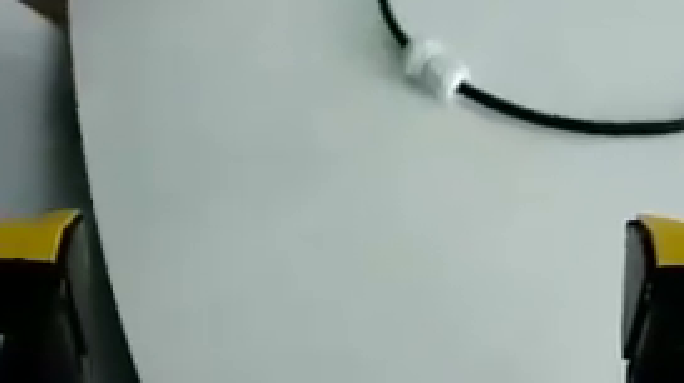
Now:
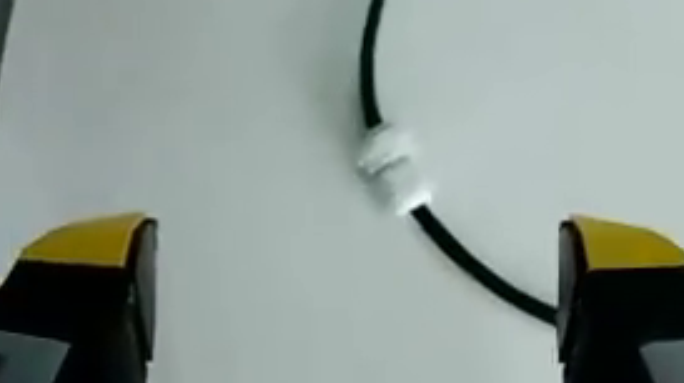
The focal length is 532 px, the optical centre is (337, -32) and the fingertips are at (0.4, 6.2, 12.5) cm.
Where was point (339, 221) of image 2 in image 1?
[400, 114]
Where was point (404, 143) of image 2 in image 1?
[432, 47]
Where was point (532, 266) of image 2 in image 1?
[561, 100]
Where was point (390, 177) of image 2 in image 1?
[431, 73]
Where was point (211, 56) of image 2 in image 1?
[260, 41]
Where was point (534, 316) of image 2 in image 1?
[578, 131]
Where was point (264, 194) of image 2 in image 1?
[338, 114]
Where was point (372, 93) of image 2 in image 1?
[395, 24]
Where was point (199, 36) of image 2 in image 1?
[245, 33]
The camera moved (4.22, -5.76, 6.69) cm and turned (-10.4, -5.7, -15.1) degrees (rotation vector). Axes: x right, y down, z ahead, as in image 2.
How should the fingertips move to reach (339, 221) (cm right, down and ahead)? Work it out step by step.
Same point in image 1: (400, 114)
Lens distortion: too large to triangulate
Depth ≈ 17.8 cm
Right of the camera ≈ 0.1 cm
Down from the camera ≈ 9.2 cm
From the fingertips = (right, down, depth) - fingertips = (0.1, 9.2, 17.8) - (0.4, 6.2, 12.5) = (-0.3, 3.0, 5.3) cm
If I closed now, would that point be between the fingertips? no
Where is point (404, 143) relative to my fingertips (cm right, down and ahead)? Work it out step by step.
Same point in image 1: (432, 47)
Lens distortion: small
With the camera's turn undone = (432, 47) rotated by (10.4, 5.7, 15.1) degrees = (474, -19)
Disparity in y = -19 - 143 = -162 px
Pixels from centre = -19 - (-32) = 13 px
Depth = (focal length * move down - pixels from centre * move ahead) / disparity = (532 * (-5.76) - 13 * 6.69) / (-162) = (-3064.32 - 86.97) / (-162) = -3151.29 / (-162) = 19.5 cm
Right of the camera ≈ 2.6 cm
Down from the camera ≈ 6.7 cm
From the fingertips = (right, down, depth) - fingertips = (2.6, 6.7, 19.5) - (0.4, 6.2, 12.5) = (2.2, 0.5, 7.0) cm
If I closed now, would that point be between the fingertips? no
